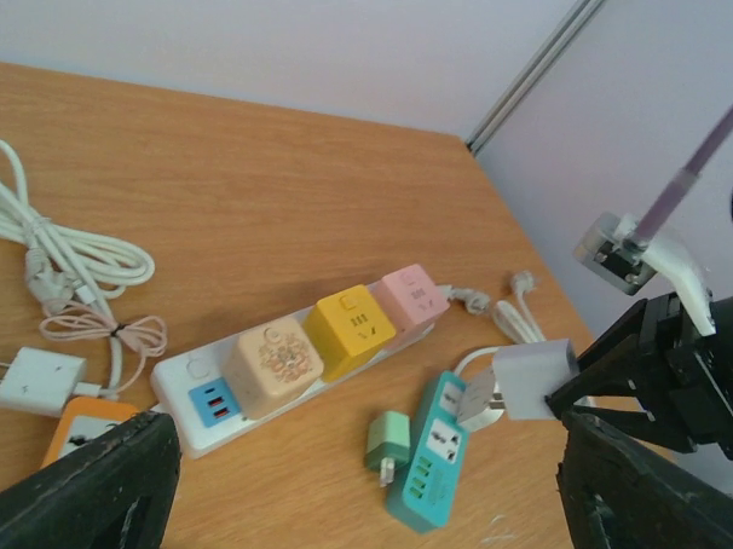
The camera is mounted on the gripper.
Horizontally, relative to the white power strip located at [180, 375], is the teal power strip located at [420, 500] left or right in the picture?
right
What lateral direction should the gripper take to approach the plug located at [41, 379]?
left
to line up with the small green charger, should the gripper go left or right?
right
